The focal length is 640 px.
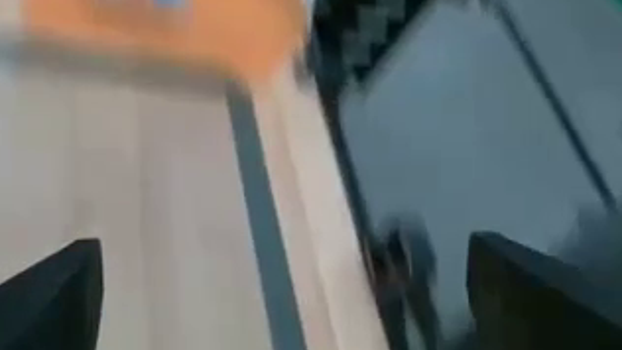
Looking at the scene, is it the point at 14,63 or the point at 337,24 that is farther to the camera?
the point at 337,24

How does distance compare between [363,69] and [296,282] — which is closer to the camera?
[296,282]

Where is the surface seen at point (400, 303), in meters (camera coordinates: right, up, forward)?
(0.066, -0.098, 0.508)

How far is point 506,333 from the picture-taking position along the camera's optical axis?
99 millimetres

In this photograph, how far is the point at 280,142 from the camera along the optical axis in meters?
0.564

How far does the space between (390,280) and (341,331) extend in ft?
0.177

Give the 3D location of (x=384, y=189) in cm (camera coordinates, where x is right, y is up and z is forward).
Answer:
(6.4, -1.3, 59.2)

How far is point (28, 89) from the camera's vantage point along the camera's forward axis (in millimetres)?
470

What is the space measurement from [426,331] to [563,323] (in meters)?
0.422

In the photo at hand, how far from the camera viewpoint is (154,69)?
0.544m

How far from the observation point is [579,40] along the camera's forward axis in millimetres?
3009

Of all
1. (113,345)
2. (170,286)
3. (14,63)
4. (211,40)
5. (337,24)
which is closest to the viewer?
(113,345)

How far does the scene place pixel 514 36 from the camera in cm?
277.4

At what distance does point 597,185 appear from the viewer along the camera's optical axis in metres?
2.378

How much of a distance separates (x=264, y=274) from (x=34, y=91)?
0.228 m

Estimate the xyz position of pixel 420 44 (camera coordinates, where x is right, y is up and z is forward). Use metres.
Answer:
(0.394, 0.485, 2.411)

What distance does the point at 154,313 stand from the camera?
1.367 feet

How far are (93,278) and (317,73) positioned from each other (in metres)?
0.563

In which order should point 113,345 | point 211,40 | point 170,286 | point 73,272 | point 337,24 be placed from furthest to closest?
point 337,24 > point 211,40 > point 170,286 > point 113,345 > point 73,272

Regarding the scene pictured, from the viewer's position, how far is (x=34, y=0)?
520mm

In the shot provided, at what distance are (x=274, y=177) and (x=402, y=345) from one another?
0.164 m

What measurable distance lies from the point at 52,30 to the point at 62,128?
0.352 feet

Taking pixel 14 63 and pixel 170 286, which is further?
pixel 14 63
